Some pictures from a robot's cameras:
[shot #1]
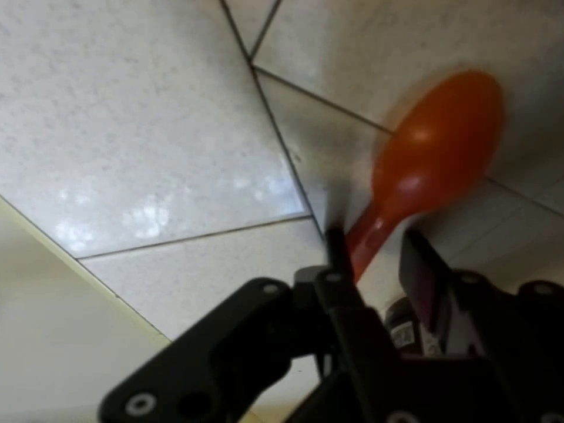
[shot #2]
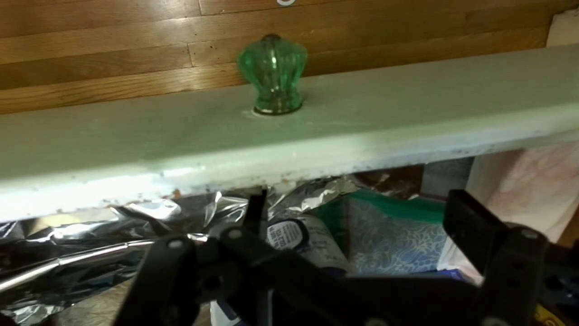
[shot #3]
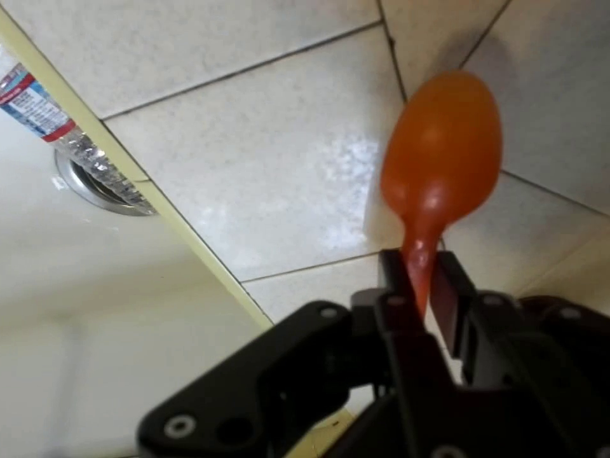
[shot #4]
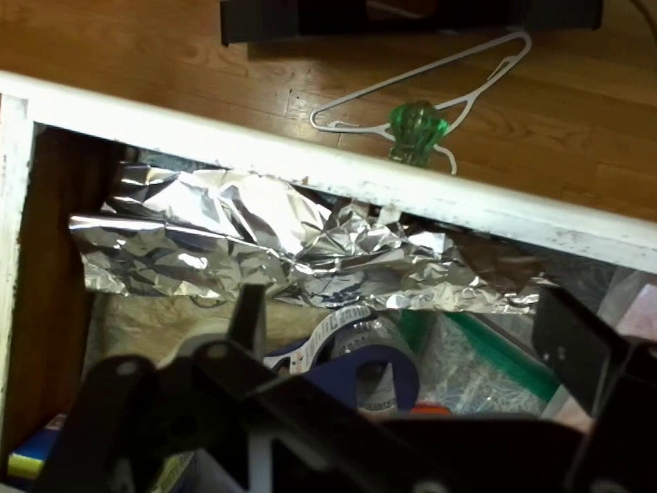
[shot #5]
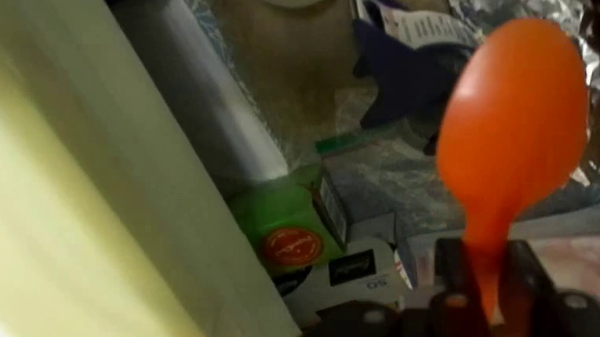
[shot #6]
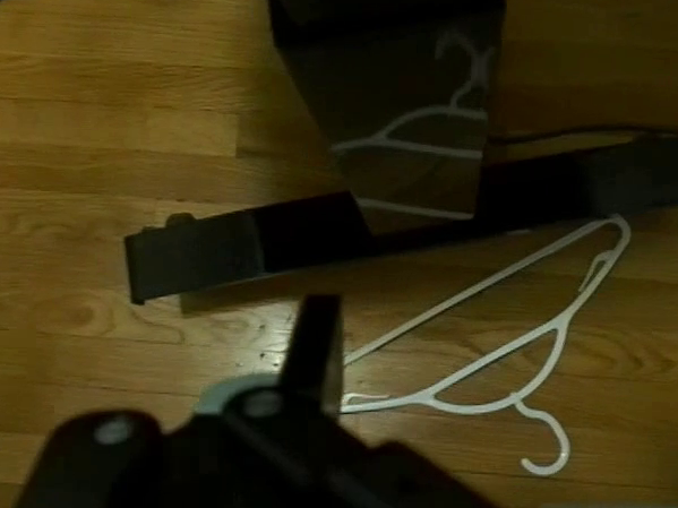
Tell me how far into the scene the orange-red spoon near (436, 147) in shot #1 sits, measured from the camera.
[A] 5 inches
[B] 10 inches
[A]
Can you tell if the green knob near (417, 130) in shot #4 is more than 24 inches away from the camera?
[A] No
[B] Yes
[A]
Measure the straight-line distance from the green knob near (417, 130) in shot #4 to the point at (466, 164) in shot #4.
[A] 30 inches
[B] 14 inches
[A]
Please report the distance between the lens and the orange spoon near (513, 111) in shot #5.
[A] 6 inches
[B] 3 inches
[A]
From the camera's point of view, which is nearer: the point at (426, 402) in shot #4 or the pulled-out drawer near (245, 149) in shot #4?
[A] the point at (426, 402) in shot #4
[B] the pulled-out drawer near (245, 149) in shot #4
[B]
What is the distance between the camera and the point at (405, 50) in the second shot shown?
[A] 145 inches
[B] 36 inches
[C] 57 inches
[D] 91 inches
[B]
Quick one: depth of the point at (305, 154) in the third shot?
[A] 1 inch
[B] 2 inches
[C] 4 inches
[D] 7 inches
[D]
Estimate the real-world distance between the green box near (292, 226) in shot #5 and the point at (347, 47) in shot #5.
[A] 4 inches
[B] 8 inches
[A]
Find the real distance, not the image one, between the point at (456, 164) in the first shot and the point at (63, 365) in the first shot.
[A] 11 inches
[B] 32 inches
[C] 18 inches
[C]
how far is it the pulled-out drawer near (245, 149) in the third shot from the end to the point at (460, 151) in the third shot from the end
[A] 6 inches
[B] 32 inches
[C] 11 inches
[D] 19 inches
[B]
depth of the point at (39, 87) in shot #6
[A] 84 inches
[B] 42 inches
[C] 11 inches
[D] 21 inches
[B]
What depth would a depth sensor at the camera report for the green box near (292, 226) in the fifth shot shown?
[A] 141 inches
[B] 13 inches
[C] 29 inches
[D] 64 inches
[B]
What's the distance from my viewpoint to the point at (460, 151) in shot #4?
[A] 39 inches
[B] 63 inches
[A]
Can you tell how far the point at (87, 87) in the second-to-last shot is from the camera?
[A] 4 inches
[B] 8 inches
[B]
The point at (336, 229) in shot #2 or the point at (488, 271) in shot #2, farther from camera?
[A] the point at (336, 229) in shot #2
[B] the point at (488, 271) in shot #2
[A]
